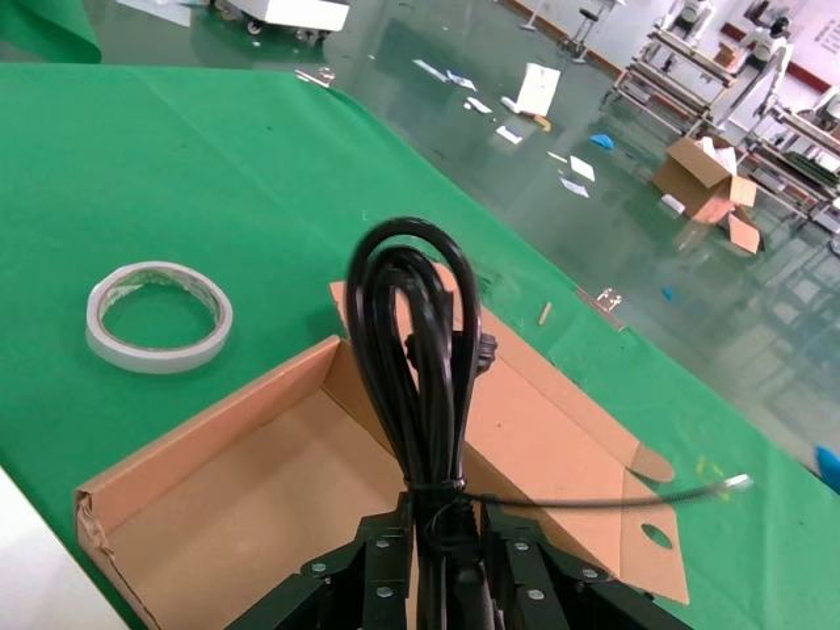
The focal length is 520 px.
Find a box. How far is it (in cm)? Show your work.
Pixel: (689, 176)
Edges: (665, 162), (732, 208)
Size in the image = √((732 − 665)² + (208 − 162)²) = 81 px
Actual size ≈ 59.0 cm
Depth = focal length × actual size / size in the image = 520 × 59.0 / 81 = 378.8 cm
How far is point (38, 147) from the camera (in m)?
0.423
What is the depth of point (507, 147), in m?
3.314
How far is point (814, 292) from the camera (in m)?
4.245
